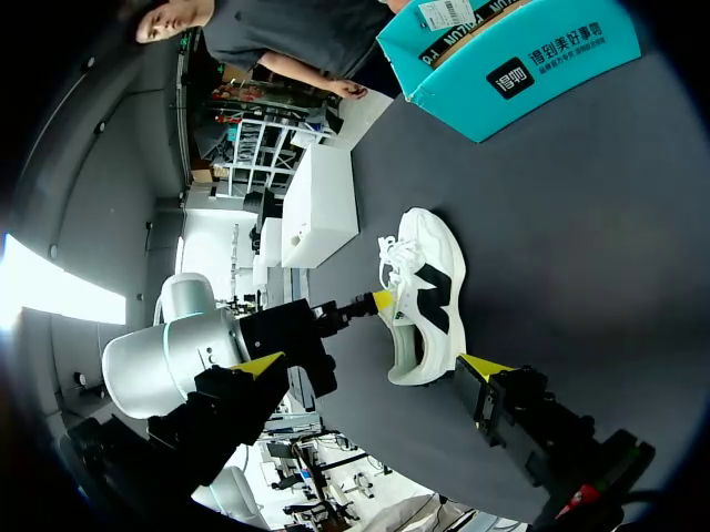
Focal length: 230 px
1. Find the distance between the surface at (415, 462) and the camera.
About 40.1 cm.
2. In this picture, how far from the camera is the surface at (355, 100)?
About 246.2 cm.
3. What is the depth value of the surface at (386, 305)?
About 30.7 cm.
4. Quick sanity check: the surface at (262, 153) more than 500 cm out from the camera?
No.
